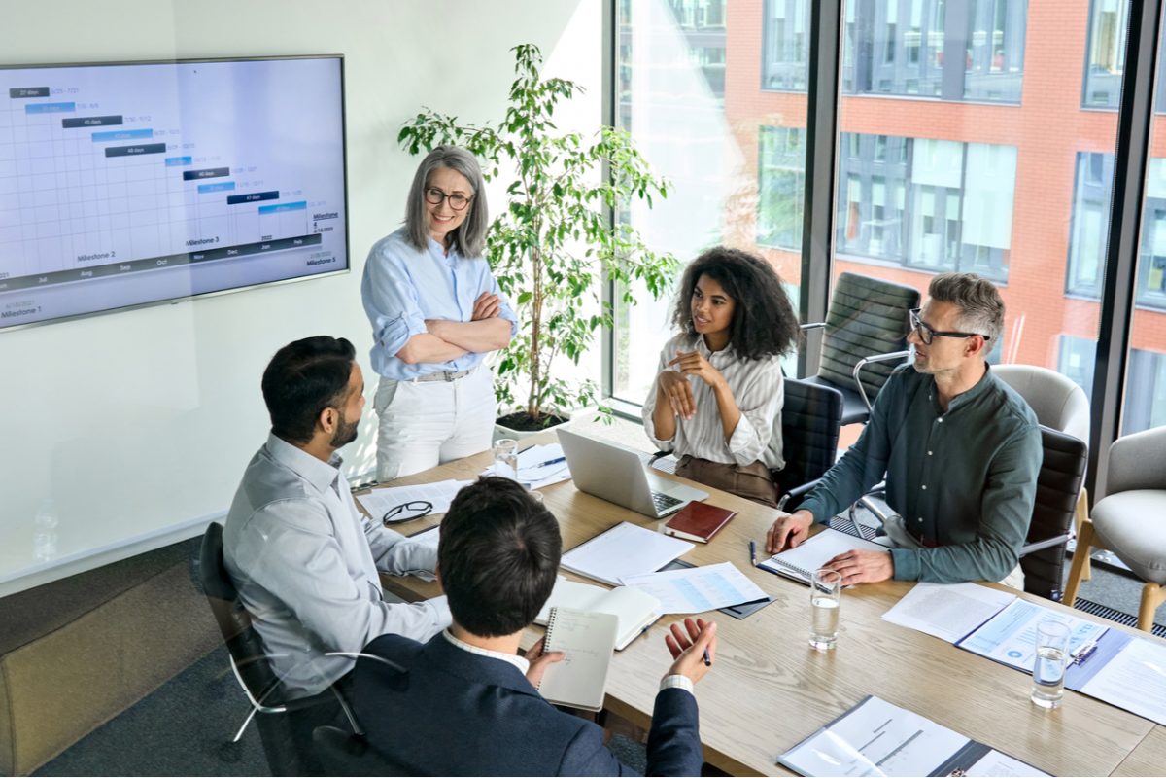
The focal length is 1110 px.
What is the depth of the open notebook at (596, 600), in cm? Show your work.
Edge pixels: (555, 582), (661, 616)
Actual size ≈ 24.1 cm
Size in the image = √((661 − 555)² + (616 − 582)²) = 111 px
Depth = focal length × actual size ÷ size in the image = 1110 × 24.1 ÷ 111 = 241.0 cm
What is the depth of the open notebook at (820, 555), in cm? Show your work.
Edge pixels: (759, 565), (888, 548)
Actual size ≈ 31.2 cm
Size in the image = √((888 − 759)² + (565 − 548)²) = 130 px
Depth = focal length × actual size ÷ size in the image = 1110 × 31.2 ÷ 130 = 266.4 cm
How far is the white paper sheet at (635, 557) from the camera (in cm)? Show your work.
Edge pixels: (561, 560), (694, 545)
Actual size ≈ 32.6 cm
Size in the image = √((694 − 561)² + (560 − 545)²) = 134 px
Depth = focal length × actual size ÷ size in the image = 1110 × 32.6 ÷ 134 = 270.0 cm
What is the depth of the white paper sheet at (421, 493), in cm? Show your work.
Edge pixels: (357, 497), (467, 484)
Actual size ≈ 30.4 cm
Size in the image = √((467 − 357)² + (497 − 484)²) = 111 px
Depth = focal length × actual size ÷ size in the image = 1110 × 30.4 ÷ 111 = 304.0 cm
